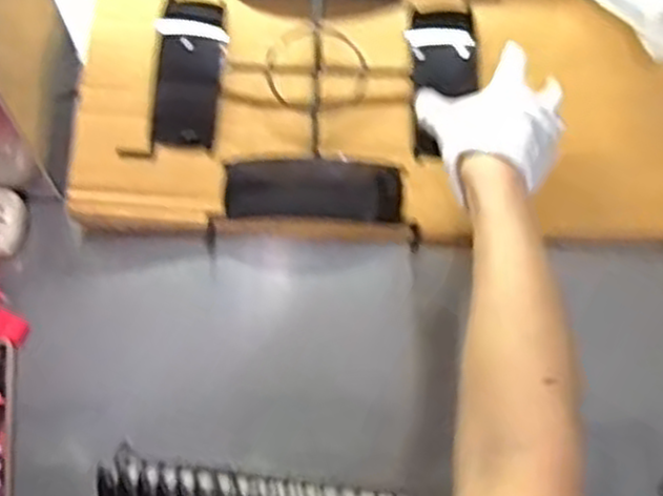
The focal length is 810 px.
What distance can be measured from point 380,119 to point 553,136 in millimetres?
150

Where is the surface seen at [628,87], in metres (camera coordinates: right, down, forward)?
(0.251, -0.136, 0.716)

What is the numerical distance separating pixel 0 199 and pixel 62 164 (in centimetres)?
6.1

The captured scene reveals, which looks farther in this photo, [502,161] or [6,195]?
[6,195]

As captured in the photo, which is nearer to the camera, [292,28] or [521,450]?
[521,450]

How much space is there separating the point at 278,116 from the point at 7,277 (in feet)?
0.899

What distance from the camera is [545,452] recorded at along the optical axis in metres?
0.367

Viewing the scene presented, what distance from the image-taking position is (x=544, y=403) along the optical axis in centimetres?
38.4

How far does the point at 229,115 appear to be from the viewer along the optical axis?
27.75 inches

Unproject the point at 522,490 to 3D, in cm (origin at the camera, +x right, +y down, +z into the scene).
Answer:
(8.1, 10.3, 35.3)

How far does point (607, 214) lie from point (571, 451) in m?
0.371

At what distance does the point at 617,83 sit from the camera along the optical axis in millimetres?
717

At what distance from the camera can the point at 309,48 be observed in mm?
704

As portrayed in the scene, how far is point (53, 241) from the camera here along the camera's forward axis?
68.8 cm

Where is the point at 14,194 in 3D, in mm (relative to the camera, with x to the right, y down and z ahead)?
(-268, -45, 664)

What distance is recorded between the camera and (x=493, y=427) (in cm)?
38.8

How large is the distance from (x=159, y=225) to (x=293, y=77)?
17.7cm

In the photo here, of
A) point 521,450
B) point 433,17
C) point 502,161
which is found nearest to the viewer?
point 521,450

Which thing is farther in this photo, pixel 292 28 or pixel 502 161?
pixel 292 28

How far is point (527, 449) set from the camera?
1.214ft

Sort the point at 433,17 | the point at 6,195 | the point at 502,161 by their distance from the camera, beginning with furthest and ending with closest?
the point at 433,17 → the point at 6,195 → the point at 502,161

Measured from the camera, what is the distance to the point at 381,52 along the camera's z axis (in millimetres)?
728

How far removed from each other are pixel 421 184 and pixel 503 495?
1.223 ft
